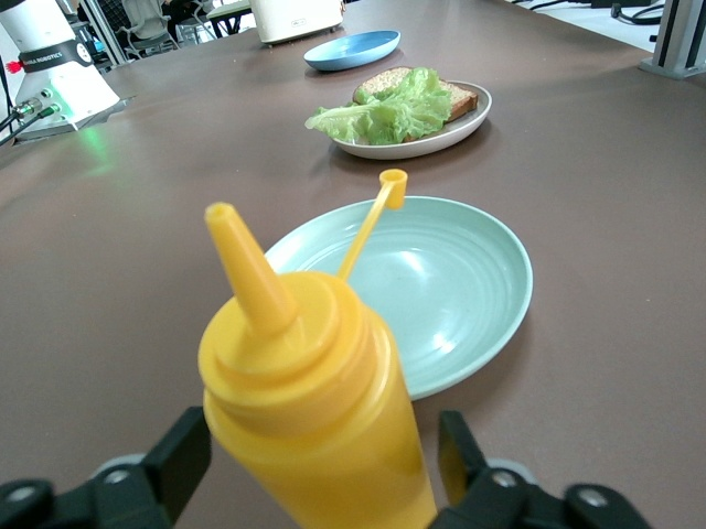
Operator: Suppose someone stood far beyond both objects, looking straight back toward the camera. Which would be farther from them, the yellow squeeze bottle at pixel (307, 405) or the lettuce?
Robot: the yellow squeeze bottle
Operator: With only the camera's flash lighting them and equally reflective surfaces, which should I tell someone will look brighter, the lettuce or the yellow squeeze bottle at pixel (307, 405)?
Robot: the yellow squeeze bottle
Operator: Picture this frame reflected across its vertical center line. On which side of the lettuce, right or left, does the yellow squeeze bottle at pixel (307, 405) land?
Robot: right
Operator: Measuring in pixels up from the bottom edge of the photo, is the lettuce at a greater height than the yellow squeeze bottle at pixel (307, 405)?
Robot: yes
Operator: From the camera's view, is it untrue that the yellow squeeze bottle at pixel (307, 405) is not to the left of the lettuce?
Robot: yes
